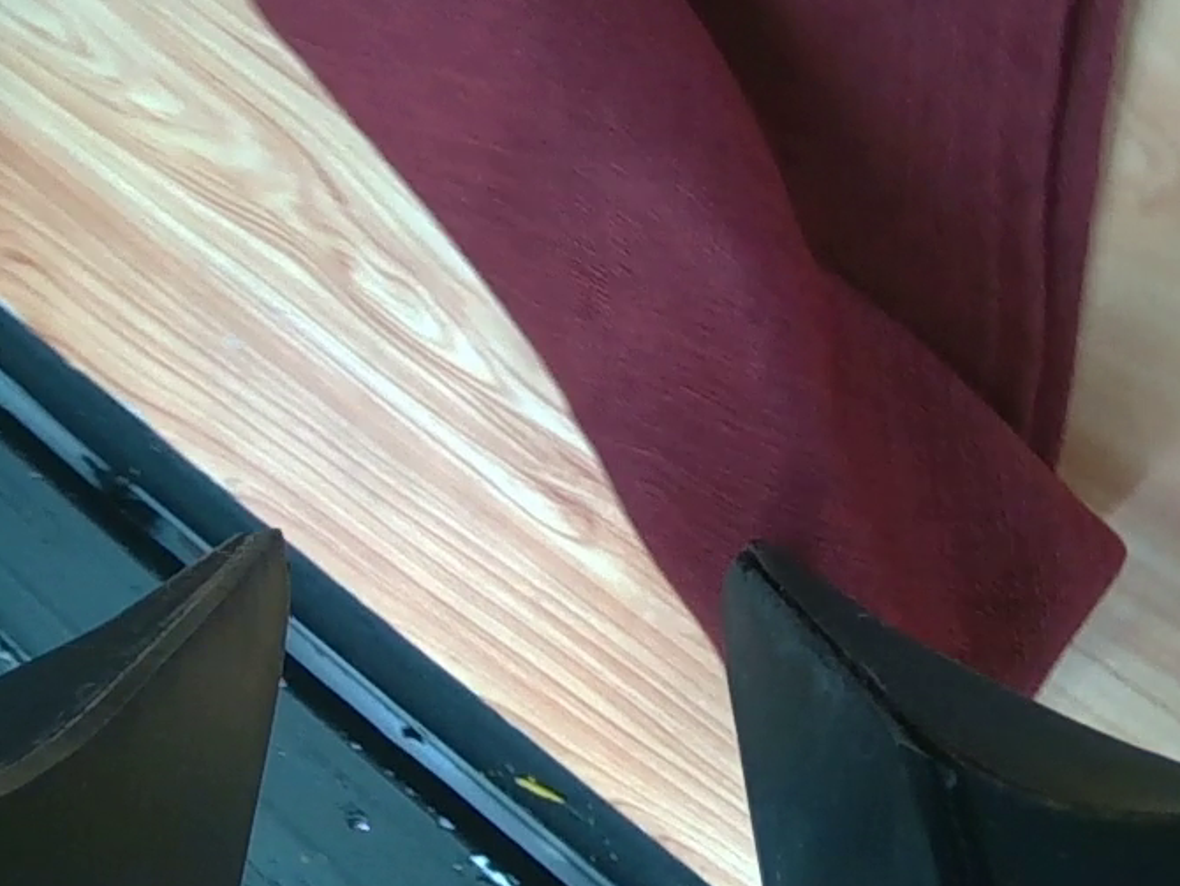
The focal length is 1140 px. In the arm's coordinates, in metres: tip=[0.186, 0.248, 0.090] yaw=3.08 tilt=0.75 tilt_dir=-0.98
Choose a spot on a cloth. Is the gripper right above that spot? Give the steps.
Cloth: at (708, 34)
Going straight down, the gripper lands at: (646, 455)
Error right in the picture ≈ 0.000 m
Error up in the picture ≈ 0.067 m
Picture right, in the arm's axes = (cos(yaw), sin(yaw)) = (cos(3.08), sin(3.08)) = (-0.998, 0.062)
Picture up, in the arm's axes = (-sin(yaw), cos(yaw)) = (-0.062, -0.998)
Move = error right * picture right + error up * picture up = 0.000 * (-0.998, 0.062) + 0.067 * (-0.062, -0.998) = (-0.004, -0.067) m
Goal = tip + move = (0.186, 0.248) + (-0.004, -0.067) = (0.182, 0.181) m
Length of the move = sqrt((-0.004)^2 + (-0.067)^2) = 0.067 m
Lined up (within 0.02 m)? 0.067 >= 0.02, so no
